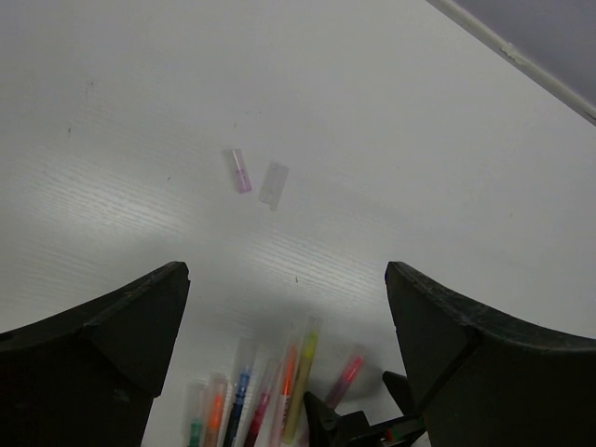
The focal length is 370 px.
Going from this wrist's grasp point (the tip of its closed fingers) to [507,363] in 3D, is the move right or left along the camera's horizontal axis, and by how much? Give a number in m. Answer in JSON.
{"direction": "right", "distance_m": 0.042}

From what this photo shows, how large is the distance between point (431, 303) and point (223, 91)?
292mm

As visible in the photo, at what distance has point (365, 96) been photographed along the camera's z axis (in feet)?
1.271

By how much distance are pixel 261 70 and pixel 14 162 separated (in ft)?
0.710

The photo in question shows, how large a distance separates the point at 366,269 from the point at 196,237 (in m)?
0.174

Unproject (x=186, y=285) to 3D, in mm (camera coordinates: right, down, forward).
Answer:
(-47, 23, 151)

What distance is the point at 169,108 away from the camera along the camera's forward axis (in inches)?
12.26

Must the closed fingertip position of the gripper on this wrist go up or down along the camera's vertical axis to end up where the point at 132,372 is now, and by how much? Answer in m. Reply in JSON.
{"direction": "down", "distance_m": 0.024}

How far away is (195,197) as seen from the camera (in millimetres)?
317

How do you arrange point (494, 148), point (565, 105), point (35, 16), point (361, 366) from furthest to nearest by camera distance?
1. point (565, 105)
2. point (494, 148)
3. point (361, 366)
4. point (35, 16)

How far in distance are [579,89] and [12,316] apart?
2.358 feet

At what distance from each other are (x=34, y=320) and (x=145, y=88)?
0.664 ft

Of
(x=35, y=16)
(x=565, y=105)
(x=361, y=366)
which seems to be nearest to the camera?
(x=35, y=16)

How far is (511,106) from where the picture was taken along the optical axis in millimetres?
473

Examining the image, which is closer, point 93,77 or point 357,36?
point 93,77

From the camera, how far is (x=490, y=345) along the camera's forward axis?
69 mm

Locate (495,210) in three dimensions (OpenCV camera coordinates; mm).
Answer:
(246, -22, 455)

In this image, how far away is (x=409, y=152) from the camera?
16.02 inches

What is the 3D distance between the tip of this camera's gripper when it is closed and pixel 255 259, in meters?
0.190

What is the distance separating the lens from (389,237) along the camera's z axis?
1.289 ft

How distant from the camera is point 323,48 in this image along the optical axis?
37.1cm

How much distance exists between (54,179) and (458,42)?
1.501 ft

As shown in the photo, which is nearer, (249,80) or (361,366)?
(249,80)

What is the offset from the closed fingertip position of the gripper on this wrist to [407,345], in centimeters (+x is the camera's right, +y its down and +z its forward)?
(4.2, 2.3, -2.7)

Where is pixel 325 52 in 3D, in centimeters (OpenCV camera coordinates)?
(2.5, -18.0, 37.1)

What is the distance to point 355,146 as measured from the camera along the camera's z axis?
38.1 cm

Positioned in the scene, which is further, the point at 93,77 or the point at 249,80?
the point at 249,80
